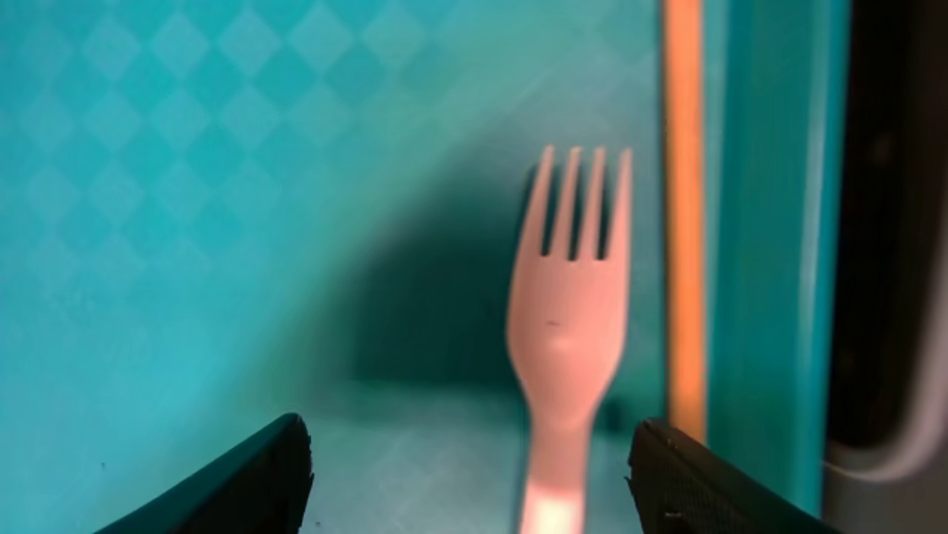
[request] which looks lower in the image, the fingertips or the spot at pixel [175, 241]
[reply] the fingertips
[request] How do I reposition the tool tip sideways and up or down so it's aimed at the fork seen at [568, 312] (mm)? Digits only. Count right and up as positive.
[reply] 21, 18
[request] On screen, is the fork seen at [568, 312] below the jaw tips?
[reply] no
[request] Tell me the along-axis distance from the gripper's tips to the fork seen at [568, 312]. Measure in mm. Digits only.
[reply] 20
